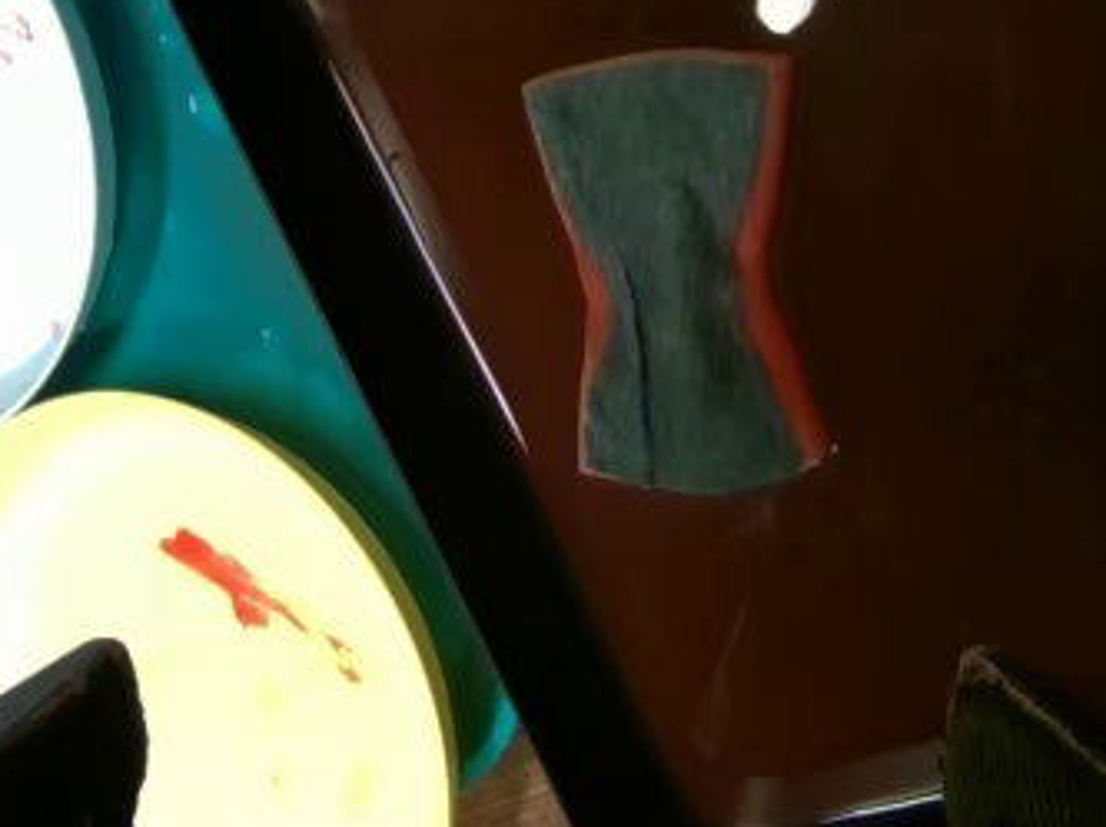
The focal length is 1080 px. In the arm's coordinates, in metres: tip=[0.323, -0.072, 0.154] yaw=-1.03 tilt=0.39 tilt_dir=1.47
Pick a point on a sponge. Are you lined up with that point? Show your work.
Sponge: at (672, 270)
Where the gripper would land: (749, 354)
Gap right in the image ≈ -0.017 m
Gap up in the image ≈ 0.017 m
Image right, in the arm's axes = (cos(yaw), sin(yaw)) = (cos(-1.03), sin(-1.03)) = (0.515, -0.857)
Image up, in the arm's axes = (-sin(yaw), cos(yaw)) = (0.857, 0.515)
Move = gap right × image right + gap up × image up = -0.017 × (0.515, -0.857) + 0.017 × (0.857, 0.515) = (0.006, 0.023) m
New position = tip + move = (0.323, -0.072) + (0.006, 0.023) = (0.329, -0.049) m
Distance to move = √(0.006² + 0.023²) = 0.024 m
Lined up (within 0.02 m)? 0.024 ≥ 0.02, so no
